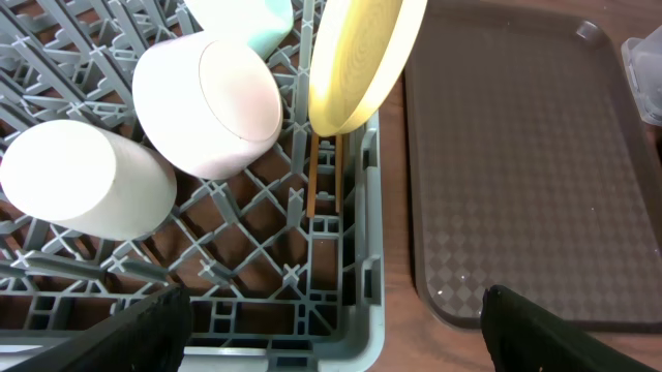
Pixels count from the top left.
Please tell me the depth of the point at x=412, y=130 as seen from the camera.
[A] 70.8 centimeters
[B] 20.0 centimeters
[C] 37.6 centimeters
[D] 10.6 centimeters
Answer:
C
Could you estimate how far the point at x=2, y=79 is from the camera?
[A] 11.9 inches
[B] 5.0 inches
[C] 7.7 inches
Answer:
A
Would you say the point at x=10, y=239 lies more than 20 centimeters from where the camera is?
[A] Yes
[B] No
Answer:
A
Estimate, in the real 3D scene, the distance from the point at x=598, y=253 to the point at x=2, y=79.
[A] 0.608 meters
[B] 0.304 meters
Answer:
A
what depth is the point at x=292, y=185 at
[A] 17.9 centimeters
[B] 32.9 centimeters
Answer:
B
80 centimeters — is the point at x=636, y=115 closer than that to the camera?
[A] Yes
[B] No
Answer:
A
